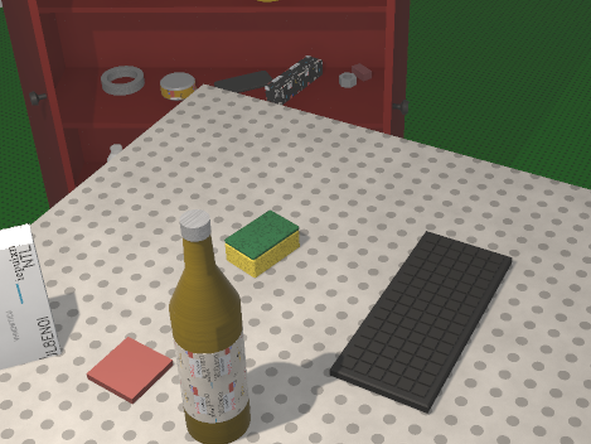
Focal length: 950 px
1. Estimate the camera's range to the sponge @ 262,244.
1312mm.
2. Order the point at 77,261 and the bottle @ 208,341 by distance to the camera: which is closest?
The bottle @ 208,341.
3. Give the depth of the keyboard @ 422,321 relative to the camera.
1217mm.
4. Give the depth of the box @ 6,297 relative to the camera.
1134mm.
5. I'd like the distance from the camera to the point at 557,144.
2659mm.
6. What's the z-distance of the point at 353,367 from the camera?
1162mm.
